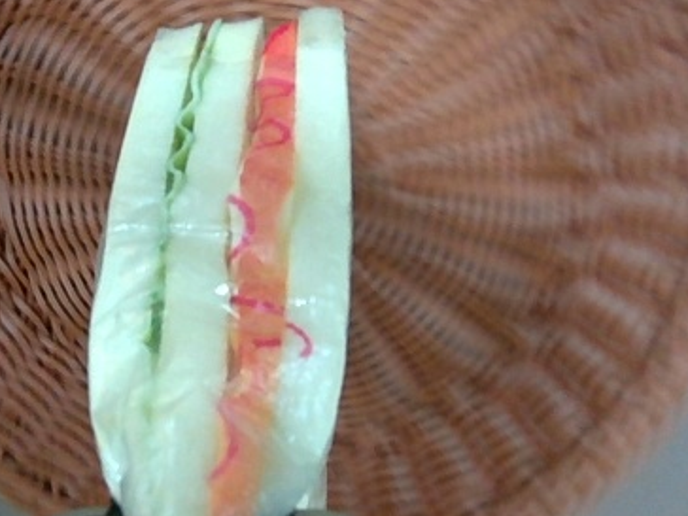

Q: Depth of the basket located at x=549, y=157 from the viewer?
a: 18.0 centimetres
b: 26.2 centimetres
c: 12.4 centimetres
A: b: 26.2 centimetres
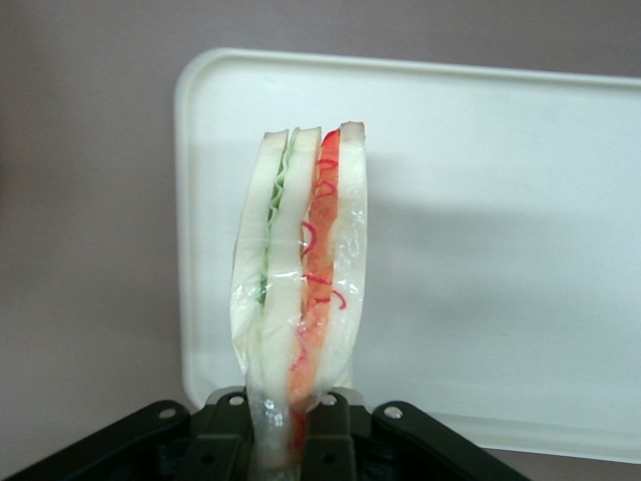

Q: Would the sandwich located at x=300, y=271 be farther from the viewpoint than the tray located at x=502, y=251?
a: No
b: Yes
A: a: No
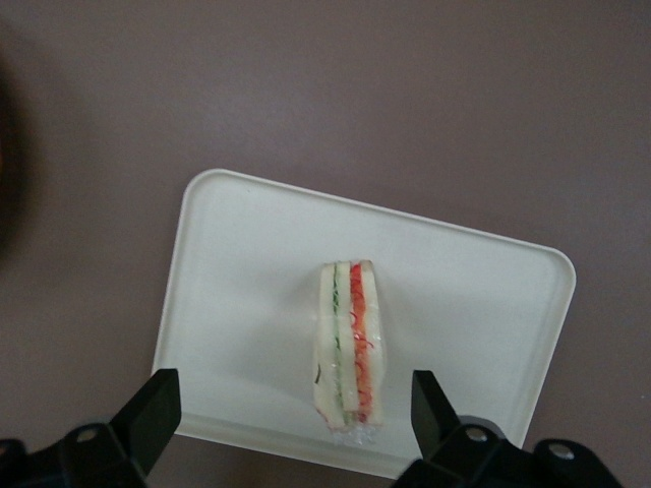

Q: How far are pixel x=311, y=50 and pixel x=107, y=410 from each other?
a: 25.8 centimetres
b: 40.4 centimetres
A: b: 40.4 centimetres
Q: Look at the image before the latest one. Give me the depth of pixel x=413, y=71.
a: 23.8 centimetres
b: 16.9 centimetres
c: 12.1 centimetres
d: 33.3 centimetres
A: a: 23.8 centimetres
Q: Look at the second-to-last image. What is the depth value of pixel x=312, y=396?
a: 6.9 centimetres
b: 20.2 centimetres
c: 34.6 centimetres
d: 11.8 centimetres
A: d: 11.8 centimetres
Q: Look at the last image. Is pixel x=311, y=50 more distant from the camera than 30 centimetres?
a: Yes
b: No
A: a: Yes
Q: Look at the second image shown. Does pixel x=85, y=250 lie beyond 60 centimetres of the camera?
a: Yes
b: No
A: b: No
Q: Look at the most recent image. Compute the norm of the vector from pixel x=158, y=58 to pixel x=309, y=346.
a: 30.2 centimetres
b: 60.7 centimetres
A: a: 30.2 centimetres
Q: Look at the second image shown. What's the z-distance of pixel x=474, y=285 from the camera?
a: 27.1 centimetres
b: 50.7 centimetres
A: a: 27.1 centimetres
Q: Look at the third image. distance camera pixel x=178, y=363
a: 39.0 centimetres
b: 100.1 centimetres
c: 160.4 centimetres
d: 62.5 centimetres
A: a: 39.0 centimetres
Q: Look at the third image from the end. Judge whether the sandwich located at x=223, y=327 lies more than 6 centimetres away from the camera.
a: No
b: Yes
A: b: Yes
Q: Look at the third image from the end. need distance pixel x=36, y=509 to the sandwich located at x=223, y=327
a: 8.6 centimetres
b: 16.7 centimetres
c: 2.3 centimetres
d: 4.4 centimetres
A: b: 16.7 centimetres
